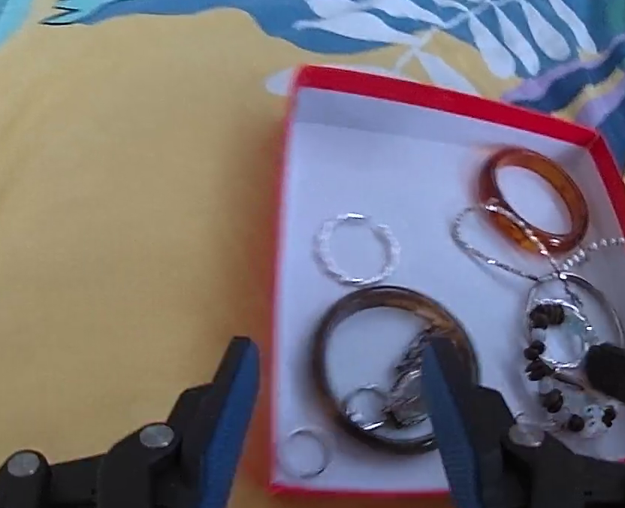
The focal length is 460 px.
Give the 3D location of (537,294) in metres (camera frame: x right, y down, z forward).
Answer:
(0.119, 0.023, 0.225)

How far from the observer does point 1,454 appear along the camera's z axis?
0.474ft

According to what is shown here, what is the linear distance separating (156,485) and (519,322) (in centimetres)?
19.5

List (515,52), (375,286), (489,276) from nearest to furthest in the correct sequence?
(375,286), (489,276), (515,52)

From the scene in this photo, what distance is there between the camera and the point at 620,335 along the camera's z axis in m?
0.214

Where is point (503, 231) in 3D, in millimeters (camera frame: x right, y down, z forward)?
(107, -12, 244)

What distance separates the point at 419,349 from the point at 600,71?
0.359 metres

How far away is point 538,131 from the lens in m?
0.261

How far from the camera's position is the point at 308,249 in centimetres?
22.0

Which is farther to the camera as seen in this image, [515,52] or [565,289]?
[515,52]

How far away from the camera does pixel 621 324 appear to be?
0.219 m

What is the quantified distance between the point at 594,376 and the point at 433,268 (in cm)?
9.9

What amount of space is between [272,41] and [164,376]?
0.239 metres

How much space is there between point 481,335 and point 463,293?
0.024 m

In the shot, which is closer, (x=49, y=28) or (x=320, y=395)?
(x=320, y=395)

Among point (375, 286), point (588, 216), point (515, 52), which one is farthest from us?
point (515, 52)

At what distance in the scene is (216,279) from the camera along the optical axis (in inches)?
7.96

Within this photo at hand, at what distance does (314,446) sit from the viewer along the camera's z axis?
17.0 centimetres

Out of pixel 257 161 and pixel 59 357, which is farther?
pixel 257 161

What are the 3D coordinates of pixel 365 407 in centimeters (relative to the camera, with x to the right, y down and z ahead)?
(2.1, 6.3, 18.2)

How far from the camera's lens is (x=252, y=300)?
0.199 meters

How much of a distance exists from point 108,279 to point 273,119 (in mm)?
131

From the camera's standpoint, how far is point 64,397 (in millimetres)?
164
